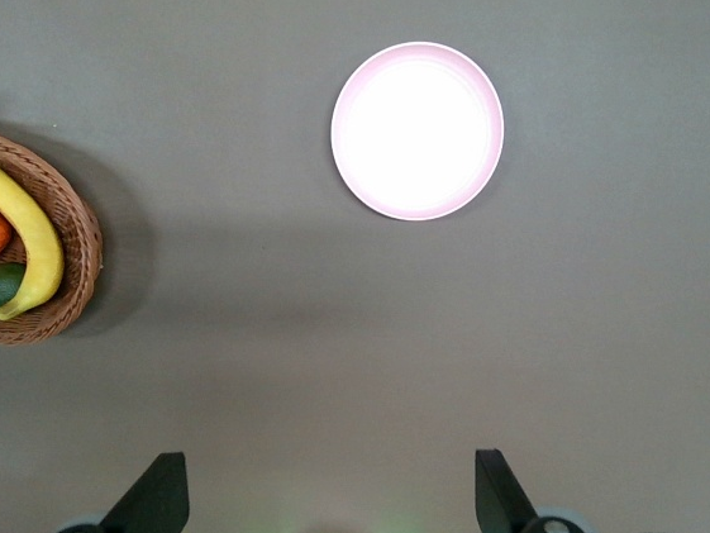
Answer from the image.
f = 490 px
Q1. Which is the more faraway one, the surface at (685, 206) or the surface at (470, 513)?
A1. the surface at (470, 513)

Q2. Compute the depth of the pink plate at pixel (418, 129) in camera coordinates. Answer in inches. Round it.
A2. 22 in

Q3. Range to the surface at (424, 163) in inches? Round it.
A3. 23 in

Q4. What's the camera depth reading for the surface at (403, 293) in inches? Round it.
A4. 25 in

Q5. Let me check the distance from the surface at (171, 175) to the pink plate at pixel (418, 129). Answer in inches. Round it.
A5. 12 in

Q6. depth check: the surface at (595, 57) vs the surface at (320, 507), which is farther
A6. the surface at (320, 507)

Q7. Give me the direct distance from the surface at (403, 293) to the surface at (320, 507). Answer in inches. Round it.
A7. 13 in

